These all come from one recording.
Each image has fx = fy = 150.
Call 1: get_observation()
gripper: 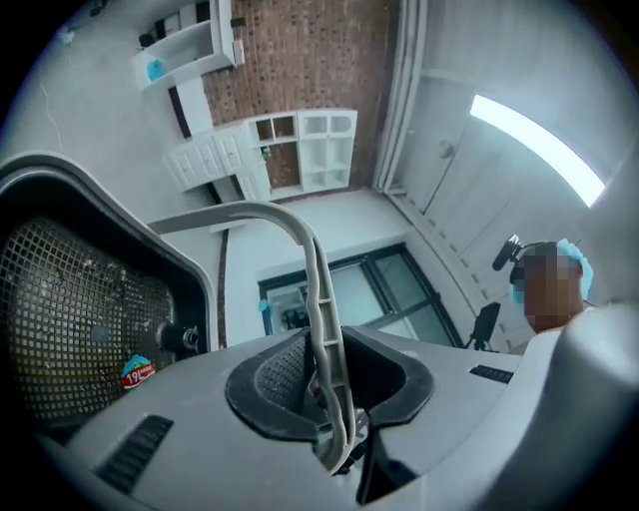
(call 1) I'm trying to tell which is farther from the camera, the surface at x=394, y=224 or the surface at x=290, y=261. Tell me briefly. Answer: Looks like the surface at x=394, y=224.
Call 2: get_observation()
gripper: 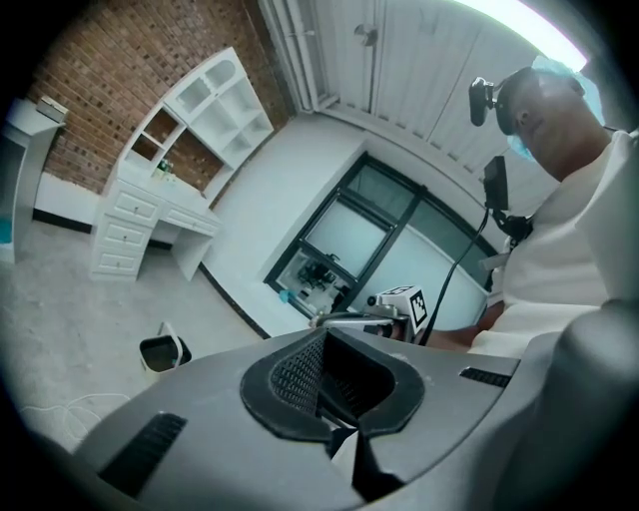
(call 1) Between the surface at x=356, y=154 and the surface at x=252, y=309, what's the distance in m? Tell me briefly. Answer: Best guess: 2.44 m.
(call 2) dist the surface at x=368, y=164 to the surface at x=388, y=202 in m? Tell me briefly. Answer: Close to 0.64 m.
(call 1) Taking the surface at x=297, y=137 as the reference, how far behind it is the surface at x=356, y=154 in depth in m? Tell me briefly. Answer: Estimated 0.60 m.
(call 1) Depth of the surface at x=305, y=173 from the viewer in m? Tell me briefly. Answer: The camera is 1.70 m from the surface at x=305, y=173.
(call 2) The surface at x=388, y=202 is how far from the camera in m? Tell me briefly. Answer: Close to 1.87 m.
